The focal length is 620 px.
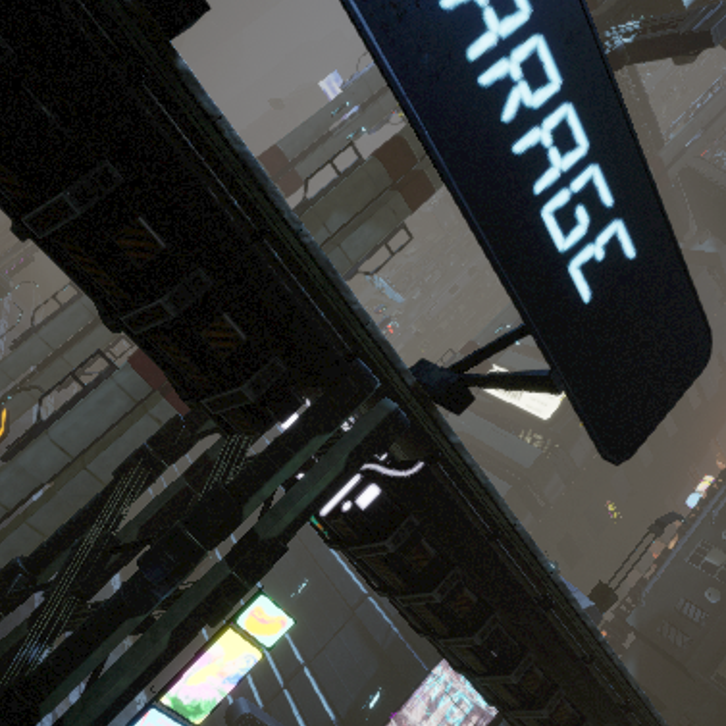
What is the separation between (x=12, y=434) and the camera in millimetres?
36647

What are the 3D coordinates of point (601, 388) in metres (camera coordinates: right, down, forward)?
(2.51, 0.24, 6.39)

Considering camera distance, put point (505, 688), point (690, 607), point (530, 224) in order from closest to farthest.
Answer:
point (530, 224)
point (505, 688)
point (690, 607)

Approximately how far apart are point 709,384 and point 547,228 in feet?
154

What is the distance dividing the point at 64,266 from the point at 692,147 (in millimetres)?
43788

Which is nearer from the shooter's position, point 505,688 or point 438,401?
point 438,401

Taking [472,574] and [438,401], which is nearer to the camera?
[438,401]

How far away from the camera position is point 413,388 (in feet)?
23.1

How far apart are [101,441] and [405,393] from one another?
11.9m

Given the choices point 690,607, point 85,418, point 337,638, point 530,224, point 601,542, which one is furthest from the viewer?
point 601,542

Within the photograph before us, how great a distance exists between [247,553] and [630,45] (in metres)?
16.6

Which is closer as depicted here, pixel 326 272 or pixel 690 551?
pixel 326 272

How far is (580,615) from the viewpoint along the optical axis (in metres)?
9.61

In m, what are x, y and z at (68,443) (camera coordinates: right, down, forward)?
(-7.37, 1.96, 16.07)

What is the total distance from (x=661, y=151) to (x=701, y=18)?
2666 cm

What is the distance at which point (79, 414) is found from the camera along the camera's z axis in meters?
16.0

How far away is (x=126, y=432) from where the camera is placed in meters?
16.7

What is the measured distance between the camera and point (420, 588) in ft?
30.9

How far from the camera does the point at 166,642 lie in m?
8.00

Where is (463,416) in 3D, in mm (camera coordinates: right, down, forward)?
(7414, 3787, 45273)

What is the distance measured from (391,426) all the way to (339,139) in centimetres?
2271

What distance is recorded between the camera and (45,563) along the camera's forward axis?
9667mm

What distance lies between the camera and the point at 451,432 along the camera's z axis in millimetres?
7470
